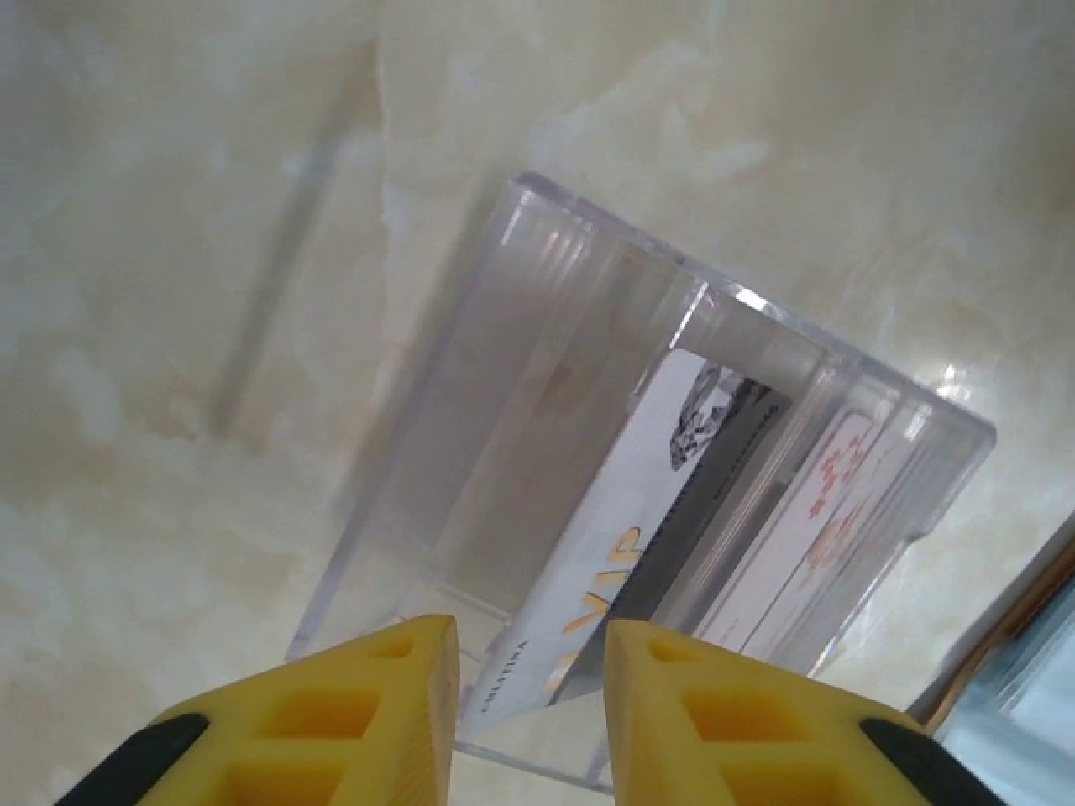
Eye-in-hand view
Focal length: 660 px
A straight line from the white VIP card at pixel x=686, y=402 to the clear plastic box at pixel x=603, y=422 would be 54mm long.
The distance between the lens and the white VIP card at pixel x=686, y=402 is 117mm.
